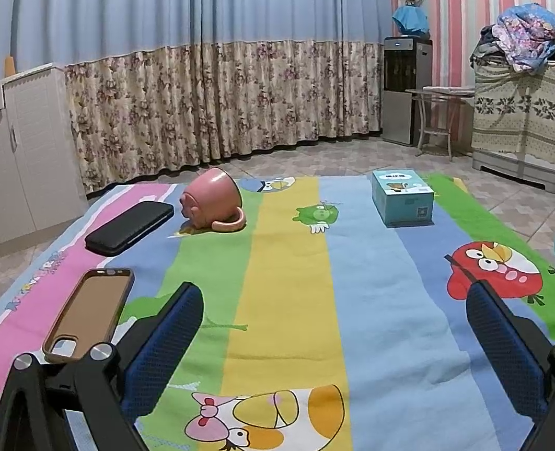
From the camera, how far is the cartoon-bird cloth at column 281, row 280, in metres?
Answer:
0.35
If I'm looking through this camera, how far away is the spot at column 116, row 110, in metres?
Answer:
2.02
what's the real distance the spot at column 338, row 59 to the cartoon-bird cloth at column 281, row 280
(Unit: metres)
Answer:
2.82
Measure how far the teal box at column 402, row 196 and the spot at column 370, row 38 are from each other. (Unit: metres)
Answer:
2.94
